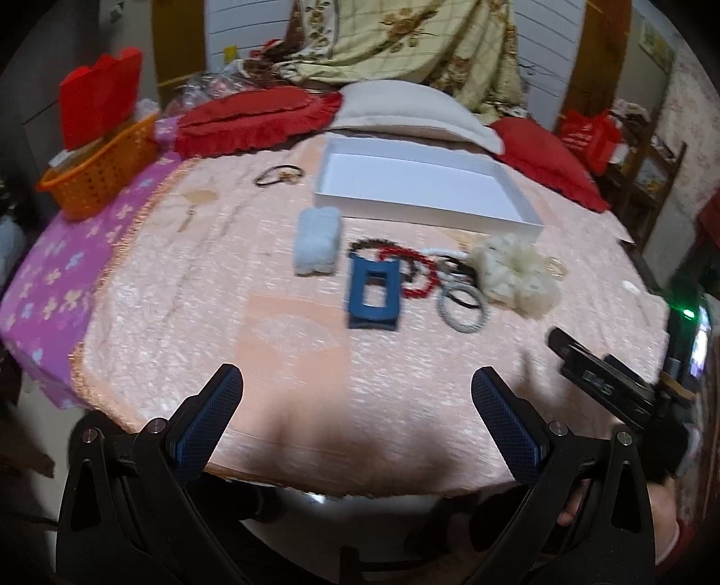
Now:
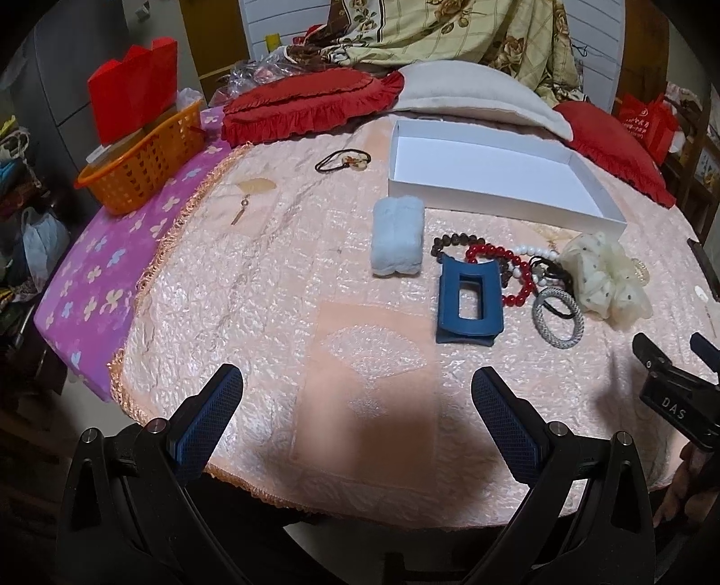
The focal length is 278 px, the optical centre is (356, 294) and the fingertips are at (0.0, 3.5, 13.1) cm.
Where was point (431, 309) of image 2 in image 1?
[344, 301]
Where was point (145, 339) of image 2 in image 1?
[102, 332]
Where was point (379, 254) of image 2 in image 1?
[298, 256]
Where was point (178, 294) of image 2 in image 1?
[131, 292]
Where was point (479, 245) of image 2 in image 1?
[390, 247]
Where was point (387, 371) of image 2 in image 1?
[304, 351]
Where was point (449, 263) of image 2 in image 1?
[358, 262]
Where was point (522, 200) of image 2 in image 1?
[438, 208]
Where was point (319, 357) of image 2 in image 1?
[248, 340]
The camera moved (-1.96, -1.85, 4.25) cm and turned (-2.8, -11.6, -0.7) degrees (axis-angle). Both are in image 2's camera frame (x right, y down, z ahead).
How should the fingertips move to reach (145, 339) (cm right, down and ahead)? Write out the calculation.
Match in image 1: (102, 332)
Lens distortion: too large to triangulate
Estimated depth ≈ 21.5 cm
Right of the camera ≈ -20.9 cm
Down from the camera ≈ 4.5 cm
Offset = (right, down, depth) − fingertips = (-20.9, 4.5, 21.5) − (0.0, 3.5, 13.1) = (-20.9, 1.0, 8.4) cm
Would closing now pinch that exact spot? no
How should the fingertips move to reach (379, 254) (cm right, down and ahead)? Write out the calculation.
Match in image 1: (298, 256)
Lens distortion: small
Without the rotation = (298, 256) rotated by (2.8, 11.6, 0.7) degrees = (355, 243)
Disparity in x = 355 − 379 = -24 px
Pixels from centre = 355 − 356 = -1 px
Depth = (focal length × move right − pixels from centre × move ahead) ÷ disparity = (278 × (-1.96) − (-1) × 4.25) ÷ (-24) = (-544.88 − (-4.25)) ÷ (-24) = -540.63 ÷ (-24) = 22.5 cm
Right of the camera = (x − centre x) × depth ÷ focal length = (379 − 356) × 22.5 ÷ 278 = 1.9 cm
Down from the camera = (y − centre y) × depth ÷ focal length = (254 − 294) × 22.5 ÷ 278 = -3.2 cm
Offset = (right, down, depth) − fingertips = (1.9, -3.2, 22.5) − (0.0, 3.5, 13.1) = (1.9, -6.7, 9.4) cm
Would closing now pinch that exact spot? no
